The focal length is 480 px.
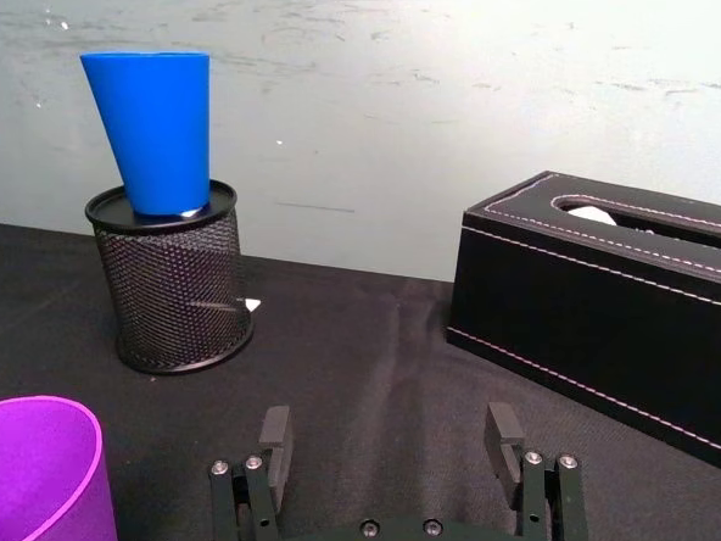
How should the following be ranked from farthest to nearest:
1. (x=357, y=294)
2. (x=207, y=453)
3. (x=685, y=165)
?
(x=685, y=165)
(x=357, y=294)
(x=207, y=453)

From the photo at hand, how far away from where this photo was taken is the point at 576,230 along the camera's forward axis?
261 mm

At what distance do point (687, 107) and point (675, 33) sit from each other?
0.08 meters

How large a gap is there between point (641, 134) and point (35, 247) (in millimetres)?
650

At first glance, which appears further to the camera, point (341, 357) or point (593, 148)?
point (593, 148)

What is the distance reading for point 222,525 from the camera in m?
0.12

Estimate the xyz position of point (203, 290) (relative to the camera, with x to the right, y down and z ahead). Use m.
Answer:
(-0.090, 0.012, 0.274)

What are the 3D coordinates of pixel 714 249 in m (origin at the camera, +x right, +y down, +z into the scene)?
(0.181, -0.011, 0.245)

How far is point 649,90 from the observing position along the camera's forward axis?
527mm

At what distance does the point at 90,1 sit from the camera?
64.4 cm

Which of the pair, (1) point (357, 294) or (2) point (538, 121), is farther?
(2) point (538, 121)

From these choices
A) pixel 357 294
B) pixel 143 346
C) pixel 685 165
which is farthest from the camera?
pixel 685 165

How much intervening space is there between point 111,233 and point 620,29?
53.9 cm

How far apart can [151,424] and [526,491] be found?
0.20 metres

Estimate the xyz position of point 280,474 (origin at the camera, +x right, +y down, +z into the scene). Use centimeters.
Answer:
(-2.4, 6.2, 14.4)

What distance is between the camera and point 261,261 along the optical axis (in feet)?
1.41

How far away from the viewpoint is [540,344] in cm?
28.4

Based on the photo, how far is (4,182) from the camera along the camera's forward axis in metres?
0.83

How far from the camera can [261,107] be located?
0.65m

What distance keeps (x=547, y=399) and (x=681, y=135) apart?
42.6 centimetres

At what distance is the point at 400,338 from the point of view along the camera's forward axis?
332 mm

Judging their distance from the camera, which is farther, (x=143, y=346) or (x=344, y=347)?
(x=344, y=347)

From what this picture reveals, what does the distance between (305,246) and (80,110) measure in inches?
15.98
